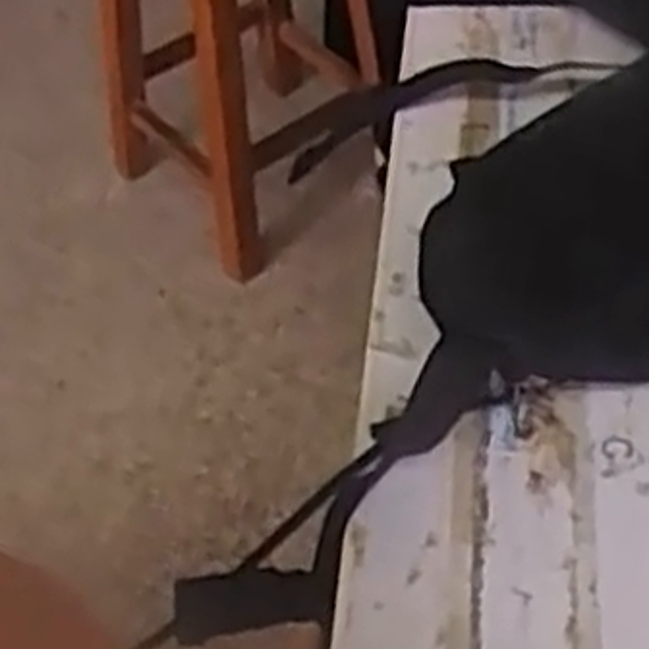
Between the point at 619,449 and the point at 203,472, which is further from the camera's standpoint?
the point at 203,472

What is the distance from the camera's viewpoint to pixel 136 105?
1.755 metres

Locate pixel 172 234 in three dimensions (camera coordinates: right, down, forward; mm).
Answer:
(-210, -125, 1854)

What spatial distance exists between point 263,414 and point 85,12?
90.8 cm

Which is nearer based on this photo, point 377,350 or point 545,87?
point 377,350

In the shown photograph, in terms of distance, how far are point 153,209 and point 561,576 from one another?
1448 millimetres

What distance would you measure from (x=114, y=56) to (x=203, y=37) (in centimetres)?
27.9

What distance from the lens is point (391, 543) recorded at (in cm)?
51.7

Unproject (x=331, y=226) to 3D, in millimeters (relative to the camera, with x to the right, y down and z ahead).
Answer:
(9, -125, 1709)

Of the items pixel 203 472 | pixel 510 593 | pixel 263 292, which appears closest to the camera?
pixel 510 593

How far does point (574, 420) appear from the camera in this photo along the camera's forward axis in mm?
552

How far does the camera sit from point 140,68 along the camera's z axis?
1.733 meters

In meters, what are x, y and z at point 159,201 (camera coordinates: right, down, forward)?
(-0.233, -0.173, 1.891)

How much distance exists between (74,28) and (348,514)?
5.742 ft

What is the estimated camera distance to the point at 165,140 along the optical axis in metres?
1.753

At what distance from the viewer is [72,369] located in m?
1.651

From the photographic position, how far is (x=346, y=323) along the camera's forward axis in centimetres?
163.7

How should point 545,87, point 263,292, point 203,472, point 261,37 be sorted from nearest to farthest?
point 545,87 < point 203,472 < point 263,292 < point 261,37

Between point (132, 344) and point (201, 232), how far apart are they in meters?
0.258

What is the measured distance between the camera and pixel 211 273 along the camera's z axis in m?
1.750

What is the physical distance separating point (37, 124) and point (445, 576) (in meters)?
1.672

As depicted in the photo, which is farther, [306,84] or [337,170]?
[306,84]

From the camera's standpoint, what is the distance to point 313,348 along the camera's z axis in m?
1.617
